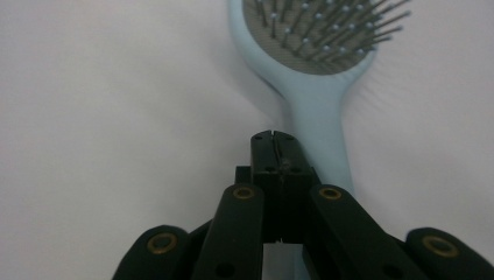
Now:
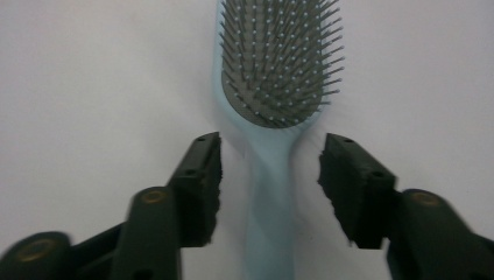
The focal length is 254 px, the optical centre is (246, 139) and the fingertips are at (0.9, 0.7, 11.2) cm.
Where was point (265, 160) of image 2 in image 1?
[312, 113]
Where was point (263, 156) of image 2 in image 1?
[309, 108]
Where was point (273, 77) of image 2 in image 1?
[314, 6]
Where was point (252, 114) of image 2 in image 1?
[289, 56]
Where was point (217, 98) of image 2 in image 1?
[238, 39]
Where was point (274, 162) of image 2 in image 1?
[323, 115]
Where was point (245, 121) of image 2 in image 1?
[281, 67]
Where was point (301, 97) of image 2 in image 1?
[353, 31]
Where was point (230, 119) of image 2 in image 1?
[260, 66]
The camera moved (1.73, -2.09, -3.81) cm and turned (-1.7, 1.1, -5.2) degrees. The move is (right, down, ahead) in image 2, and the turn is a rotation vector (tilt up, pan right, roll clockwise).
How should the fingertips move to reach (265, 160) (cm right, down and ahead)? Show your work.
In image 1: (312, 113)
Lens distortion: small
With the camera's turn undone = (312, 113) rotated by (1.7, -1.1, 5.2) degrees = (309, 111)
Parallax in y = 111 - 160 = -49 px
Pixels from centre = 111 - 139 = -28 px
Depth = (focal length · move down - pixels from centre · move ahead) / parallax = (254 · (-2.09) - (-28) · (-3.81)) / (-49) = (-530.86 - 106.68) / (-49) = -637.54 / (-49) = 13.0 cm
Right of the camera = (x - centre x) · depth / focal length = (265 - 246) · 13.0 / 254 = 1.0 cm
Down from the camera = (y - centre y) · depth / focal length = (160 - 139) · 13.0 / 254 = 1.1 cm
From the fingertips = (right, down, depth) - fingertips = (1.0, 1.1, 13.0) - (0.9, 0.7, 11.2) = (0.1, 0.4, 1.8) cm
Between the fingers? no
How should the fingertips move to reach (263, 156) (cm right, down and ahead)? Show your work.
In image 1: (309, 108)
Lens distortion: small
With the camera's turn undone = (309, 108) rotated by (1.7, -1.1, 5.2) degrees = (307, 106)
Parallax in y = 106 - 156 = -50 px
Pixels from centre = 106 - 139 = -33 px
Depth = (focal length · move down - pixels from centre · move ahead) / parallax = (254 · (-2.09) - (-33) · (-3.81)) / (-50) = (-530.86 - 125.73) / (-50) = -656.59 / (-50) = 13.1 cm
Right of the camera = (x - centre x) · depth / focal length = (263 - 246) · 13.1 / 254 = 0.9 cm
Down from the camera = (y - centre y) · depth / focal length = (156 - 139) · 13.1 / 254 = 0.9 cm
From the fingertips = (right, down, depth) - fingertips = (0.9, 0.9, 13.1) - (0.9, 0.7, 11.2) = (0.0, 0.2, 1.9) cm
Between the fingers? no
